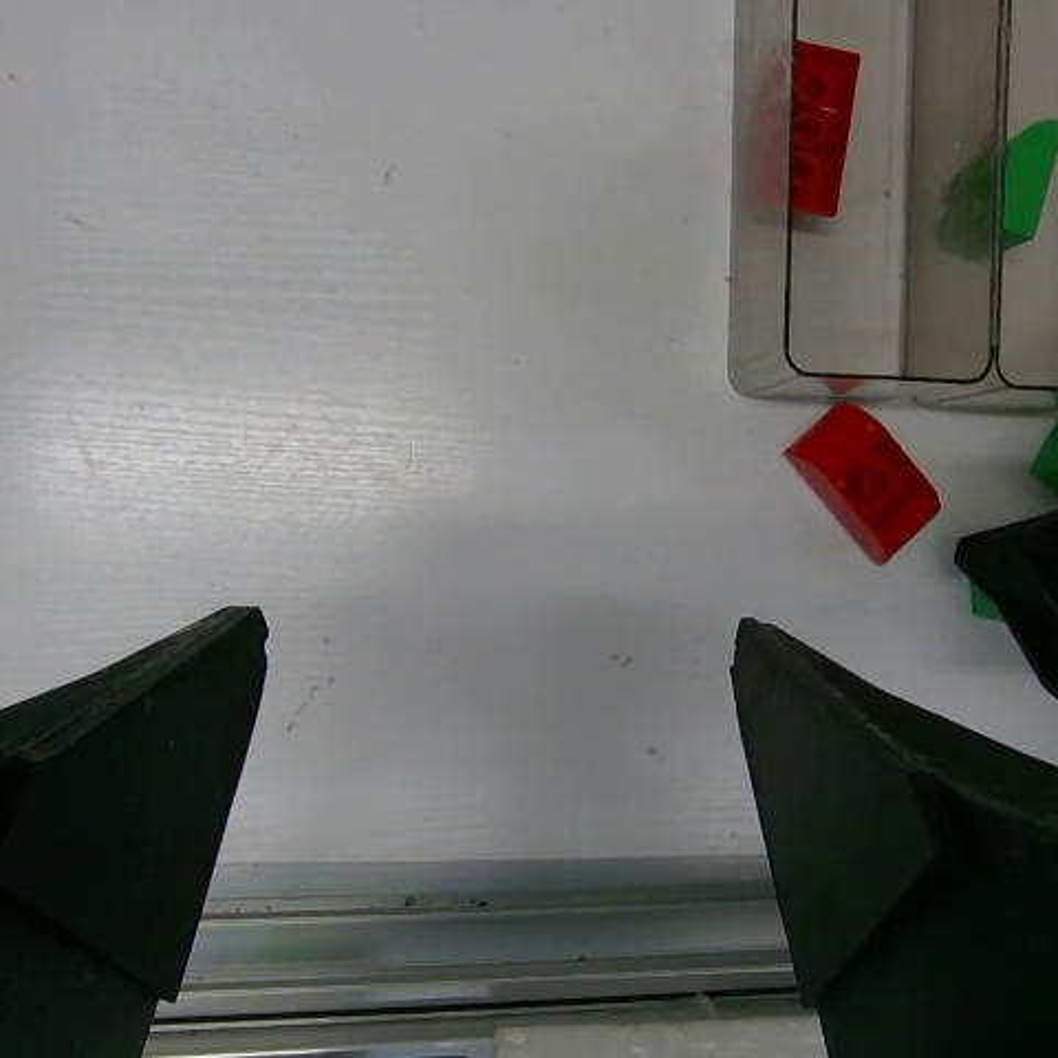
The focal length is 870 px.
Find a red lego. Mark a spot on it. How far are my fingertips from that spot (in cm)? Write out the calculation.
Where the fingertips would meet: pixel (493, 634), depth: about 14.9 cm
Red lego: pixel (854, 463), depth: about 33.9 cm
Ahead = object depth - fingertip depth = 33.9 - 14.9 = 19.0 cm
Right of the fingertips: about 13.4 cm
Down from the fingertips: about -4.5 cm
Distance = sqrt(ahead^2 + right^2 + down^2) = sqrt(19.0^2 + 13.4^2 + (-4.5)^2) = 23.7 cm
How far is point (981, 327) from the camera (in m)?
0.365
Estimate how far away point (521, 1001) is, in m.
0.356
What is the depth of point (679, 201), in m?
0.348
